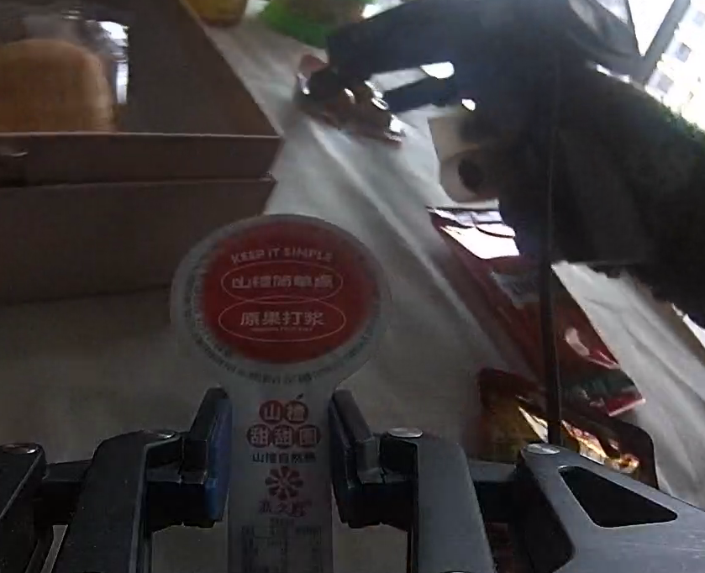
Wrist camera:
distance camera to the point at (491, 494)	94 mm
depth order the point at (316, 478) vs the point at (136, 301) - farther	the point at (136, 301)
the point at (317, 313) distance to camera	153 mm
